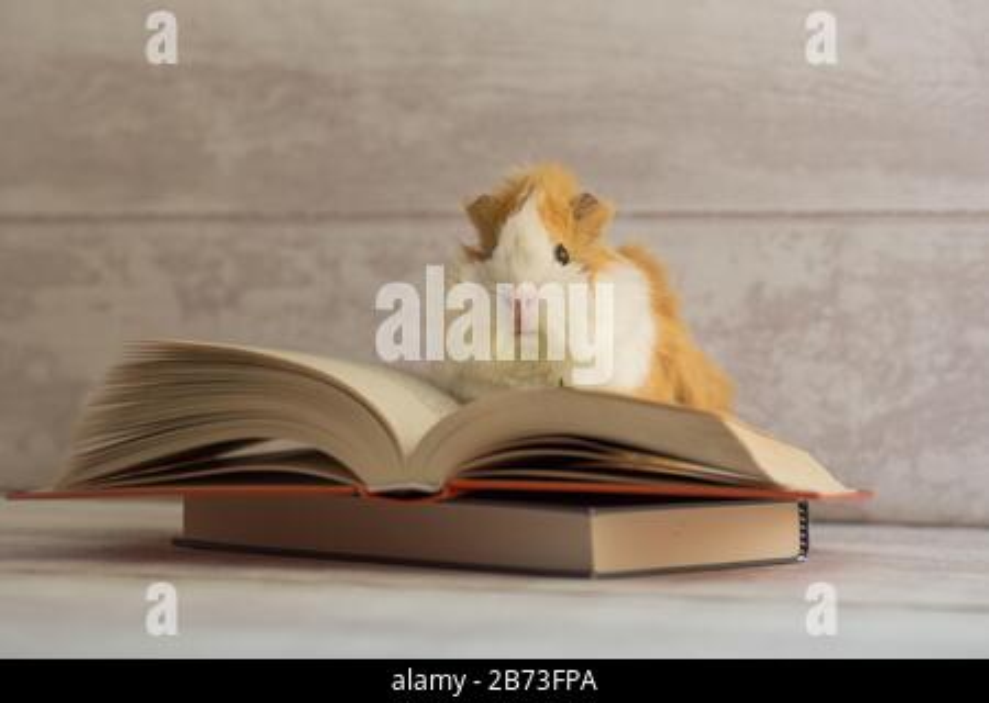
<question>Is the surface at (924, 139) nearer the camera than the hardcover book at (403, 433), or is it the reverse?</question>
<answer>The hardcover book at (403, 433)</answer>
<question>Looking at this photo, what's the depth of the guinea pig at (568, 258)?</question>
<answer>99.4 cm</answer>
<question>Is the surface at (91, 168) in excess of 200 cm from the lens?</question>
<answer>No</answer>
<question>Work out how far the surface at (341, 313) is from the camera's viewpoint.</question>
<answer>124.7 cm</answer>
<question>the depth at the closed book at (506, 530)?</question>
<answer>88.9 cm</answer>
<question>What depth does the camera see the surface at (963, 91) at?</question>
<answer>119.2 cm</answer>
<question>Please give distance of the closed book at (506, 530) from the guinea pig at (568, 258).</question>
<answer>14.5 cm</answer>
